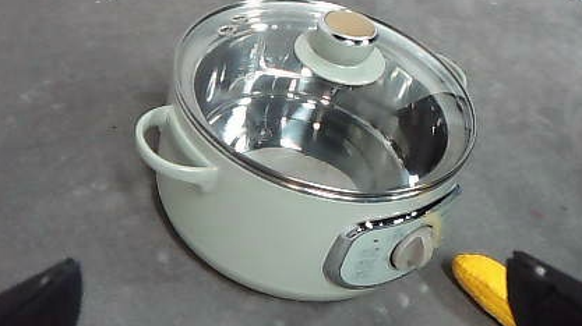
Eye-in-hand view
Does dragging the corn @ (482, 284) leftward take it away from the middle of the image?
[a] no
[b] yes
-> a
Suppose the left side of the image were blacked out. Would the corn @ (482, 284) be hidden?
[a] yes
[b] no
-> b
